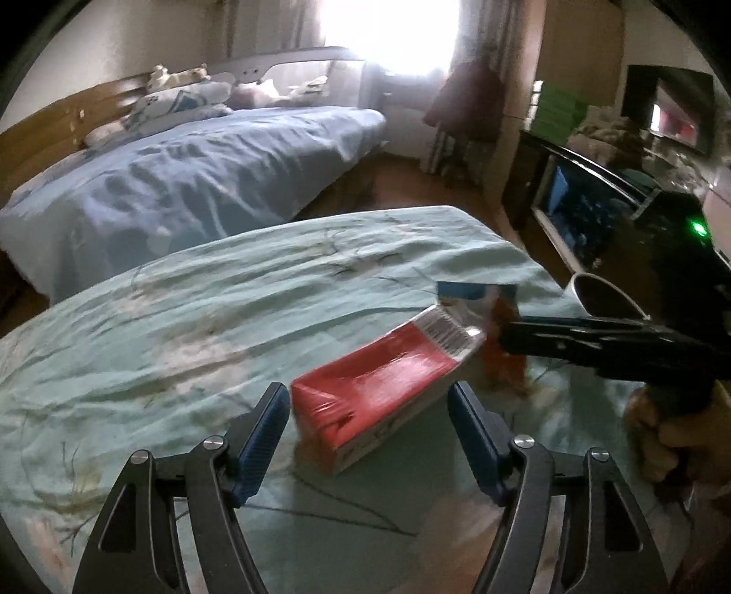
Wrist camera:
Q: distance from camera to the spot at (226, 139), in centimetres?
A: I'd estimate 38.2 cm.
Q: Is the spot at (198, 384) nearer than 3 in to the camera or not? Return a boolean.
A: False
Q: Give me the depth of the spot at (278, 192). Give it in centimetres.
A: Around 50.4 cm.
